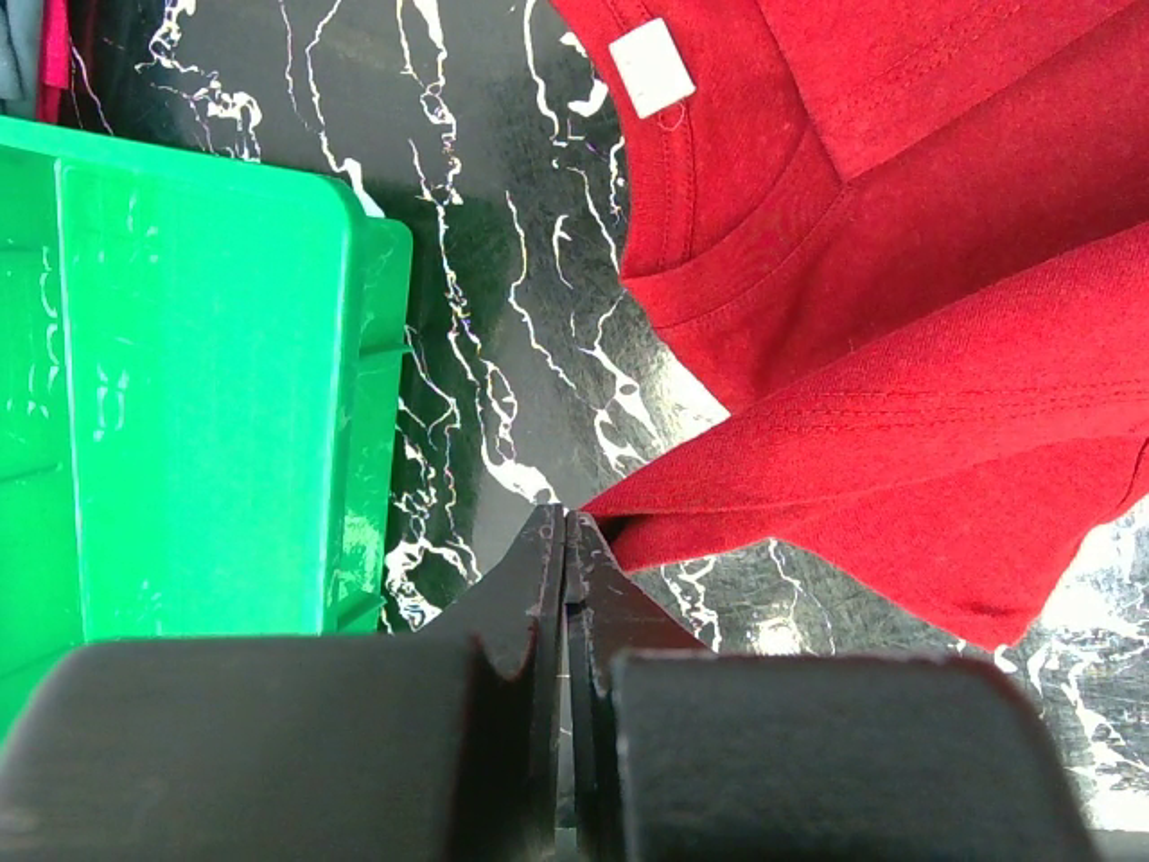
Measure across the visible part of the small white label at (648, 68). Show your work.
Actual size ≈ 2.0 cm
Edges: (623, 80), (679, 55)
Size in the image = sqrt((679 - 623)^2 + (80 - 55)^2) = 61 px
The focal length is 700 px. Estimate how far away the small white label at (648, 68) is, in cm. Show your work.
Distance = focal length * actual size / size in the image = 700 * 2.0 / 61 = 23.0 cm
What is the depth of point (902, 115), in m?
0.215
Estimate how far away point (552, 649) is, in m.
0.084
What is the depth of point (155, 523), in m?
0.402
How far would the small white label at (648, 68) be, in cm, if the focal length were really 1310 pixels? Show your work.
Distance = focal length * actual size / size in the image = 1310 * 2.0 / 61 = 43.0 cm
